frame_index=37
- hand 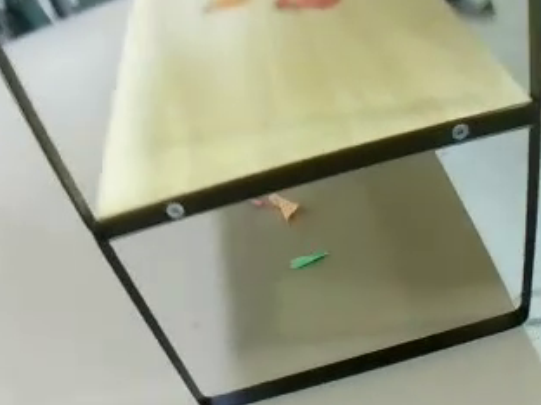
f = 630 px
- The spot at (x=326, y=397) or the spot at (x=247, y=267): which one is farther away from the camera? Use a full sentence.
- Comparing the spot at (x=326, y=397) with the spot at (x=247, y=267), the object at greater depth is the spot at (x=247, y=267).
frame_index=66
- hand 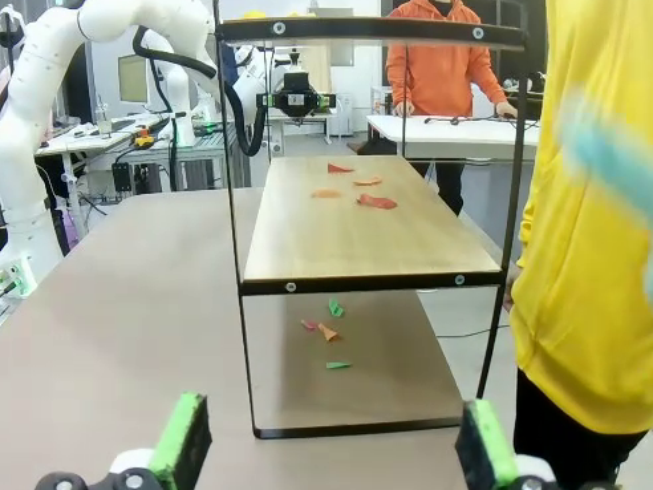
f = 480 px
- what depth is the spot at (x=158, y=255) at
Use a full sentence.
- Relative to the camera, the spot at (x=158, y=255) sits at a depth of 841 mm.
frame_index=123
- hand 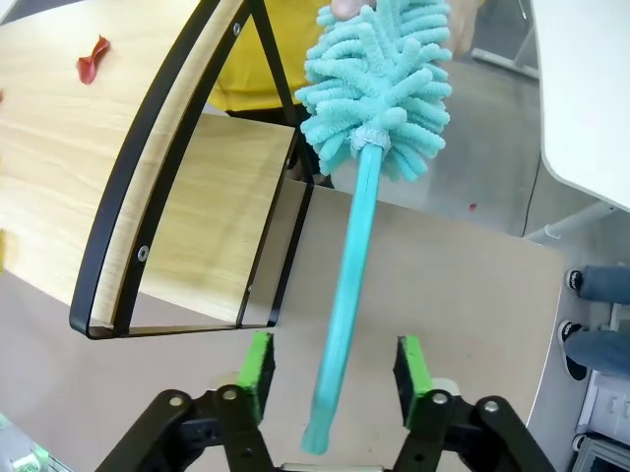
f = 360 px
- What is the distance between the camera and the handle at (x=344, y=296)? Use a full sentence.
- The camera sees the handle at (x=344, y=296) at a depth of 141 mm.
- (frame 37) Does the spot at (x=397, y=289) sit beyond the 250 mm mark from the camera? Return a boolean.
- True
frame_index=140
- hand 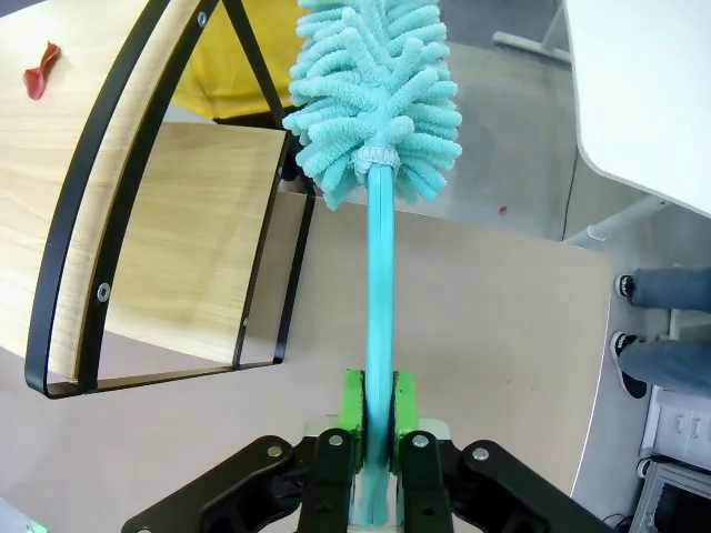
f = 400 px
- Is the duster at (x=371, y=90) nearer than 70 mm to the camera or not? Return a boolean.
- False
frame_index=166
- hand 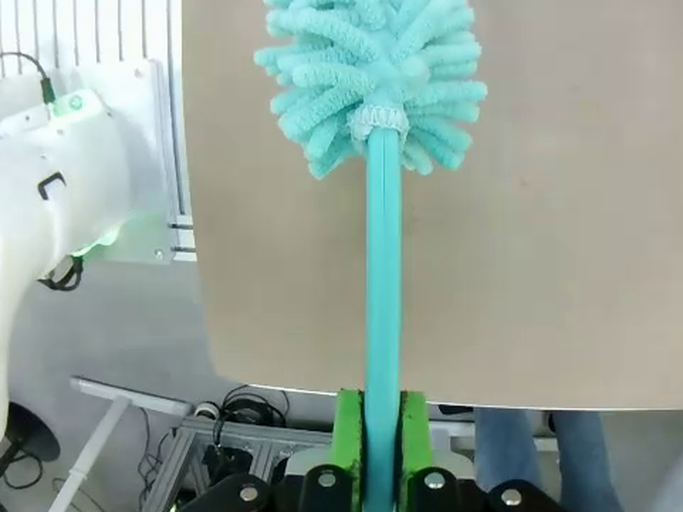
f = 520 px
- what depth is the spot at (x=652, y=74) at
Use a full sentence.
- The distance between the lens and the spot at (x=652, y=74) is 306 mm.
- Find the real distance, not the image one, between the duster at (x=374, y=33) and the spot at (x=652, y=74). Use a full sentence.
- In the real scene, the duster at (x=374, y=33) and the spot at (x=652, y=74) are separated by 268 mm, point to point.
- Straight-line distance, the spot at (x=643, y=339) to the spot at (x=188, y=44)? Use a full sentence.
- The real-world distance between the spot at (x=643, y=339) and the spot at (x=188, y=44) is approximately 442 mm.
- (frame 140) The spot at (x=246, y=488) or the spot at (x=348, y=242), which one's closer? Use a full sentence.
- Comparing the spot at (x=348, y=242) with the spot at (x=246, y=488), the nearer to the camera is the spot at (x=246, y=488).
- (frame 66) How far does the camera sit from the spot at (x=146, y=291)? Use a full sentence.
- The z-distance from the camera to the spot at (x=146, y=291) is 714 mm.
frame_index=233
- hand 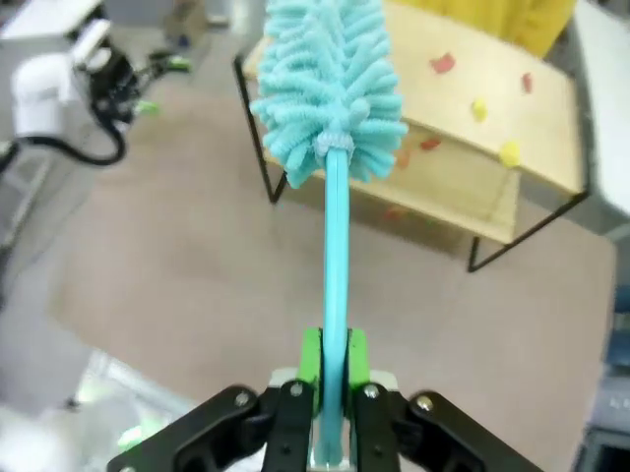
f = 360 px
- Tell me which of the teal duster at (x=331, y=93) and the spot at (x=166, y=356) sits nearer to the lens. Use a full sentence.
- In the comparison between the teal duster at (x=331, y=93) and the spot at (x=166, y=356), the closer to the camera is the teal duster at (x=331, y=93).
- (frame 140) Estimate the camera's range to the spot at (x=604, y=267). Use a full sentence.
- The spot at (x=604, y=267) has a depth from the camera of 404 mm.
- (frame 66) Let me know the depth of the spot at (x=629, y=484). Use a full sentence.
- The image puts the spot at (x=629, y=484) at a depth of 1071 mm.
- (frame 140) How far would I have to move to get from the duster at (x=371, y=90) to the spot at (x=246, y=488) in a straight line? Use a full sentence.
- In the real scene, the duster at (x=371, y=90) and the spot at (x=246, y=488) are separated by 143 mm, point to point.
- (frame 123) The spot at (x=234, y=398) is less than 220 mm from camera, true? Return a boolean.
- True
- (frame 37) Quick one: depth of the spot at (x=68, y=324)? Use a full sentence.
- Measured from the camera, the spot at (x=68, y=324) is 503 mm away.
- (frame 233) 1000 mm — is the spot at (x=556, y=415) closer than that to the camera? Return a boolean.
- True
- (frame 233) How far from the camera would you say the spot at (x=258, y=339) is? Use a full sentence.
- In camera coordinates, the spot at (x=258, y=339) has a depth of 627 mm.
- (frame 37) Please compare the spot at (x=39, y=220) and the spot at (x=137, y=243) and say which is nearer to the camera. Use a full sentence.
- Between the spot at (x=39, y=220) and the spot at (x=137, y=243), the one more in the foreground is the spot at (x=137, y=243).
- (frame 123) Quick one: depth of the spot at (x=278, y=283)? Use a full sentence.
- The spot at (x=278, y=283) sits 482 mm from the camera.
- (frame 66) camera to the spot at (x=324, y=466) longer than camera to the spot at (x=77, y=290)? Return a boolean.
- False
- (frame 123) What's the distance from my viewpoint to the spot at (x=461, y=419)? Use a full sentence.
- In camera coordinates, the spot at (x=461, y=419) has a depth of 95 mm.
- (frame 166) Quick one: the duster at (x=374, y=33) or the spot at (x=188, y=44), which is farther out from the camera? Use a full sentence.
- Between the spot at (x=188, y=44) and the duster at (x=374, y=33), the object deeper in the scene is the spot at (x=188, y=44).
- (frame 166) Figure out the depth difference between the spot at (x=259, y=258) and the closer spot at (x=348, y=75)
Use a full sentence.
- Behind the spot at (x=348, y=75), at a greater camera distance, sits the spot at (x=259, y=258), by 279 mm.
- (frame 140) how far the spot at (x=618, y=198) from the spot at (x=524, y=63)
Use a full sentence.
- The spot at (x=524, y=63) lies at a distance from the spot at (x=618, y=198) of about 624 mm.
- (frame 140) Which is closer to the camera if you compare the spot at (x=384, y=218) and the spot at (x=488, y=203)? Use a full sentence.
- In the comparison between the spot at (x=384, y=218) and the spot at (x=488, y=203), the closer to the camera is the spot at (x=384, y=218).
